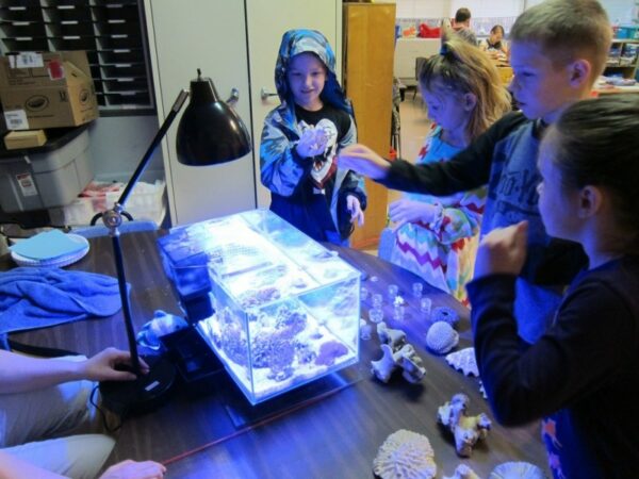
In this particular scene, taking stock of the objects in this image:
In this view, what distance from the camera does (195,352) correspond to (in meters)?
1.10

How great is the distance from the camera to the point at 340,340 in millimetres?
1103

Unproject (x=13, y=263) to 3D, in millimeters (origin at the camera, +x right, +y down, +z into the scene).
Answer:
(-1069, 84, 1669)

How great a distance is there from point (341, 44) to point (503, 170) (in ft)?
6.49

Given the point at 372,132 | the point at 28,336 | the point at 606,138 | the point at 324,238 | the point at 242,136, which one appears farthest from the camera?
the point at 372,132

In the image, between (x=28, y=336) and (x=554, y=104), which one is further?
(x=28, y=336)

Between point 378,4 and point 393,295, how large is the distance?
2179 mm

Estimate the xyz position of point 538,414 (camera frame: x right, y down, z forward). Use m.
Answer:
(0.29, 0.23, 0.63)

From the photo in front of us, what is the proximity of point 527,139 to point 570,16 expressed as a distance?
0.27 meters

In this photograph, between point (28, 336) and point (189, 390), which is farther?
point (28, 336)

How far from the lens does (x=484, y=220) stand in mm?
1318

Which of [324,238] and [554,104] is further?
[324,238]

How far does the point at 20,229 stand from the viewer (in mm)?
2461

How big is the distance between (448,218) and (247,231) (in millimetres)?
616

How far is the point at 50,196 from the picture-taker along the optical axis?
8.07 ft

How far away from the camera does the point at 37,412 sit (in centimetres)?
110

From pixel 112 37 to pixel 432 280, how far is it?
7.68ft

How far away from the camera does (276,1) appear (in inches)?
106

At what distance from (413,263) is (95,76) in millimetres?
2287

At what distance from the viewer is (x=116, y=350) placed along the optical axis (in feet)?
3.50

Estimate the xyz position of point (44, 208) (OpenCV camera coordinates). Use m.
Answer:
(-1.44, -0.16, 2.50)

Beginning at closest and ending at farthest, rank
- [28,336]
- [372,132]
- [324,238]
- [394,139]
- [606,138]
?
[606,138] → [28,336] → [324,238] → [372,132] → [394,139]

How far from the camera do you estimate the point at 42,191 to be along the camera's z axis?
96.1 inches
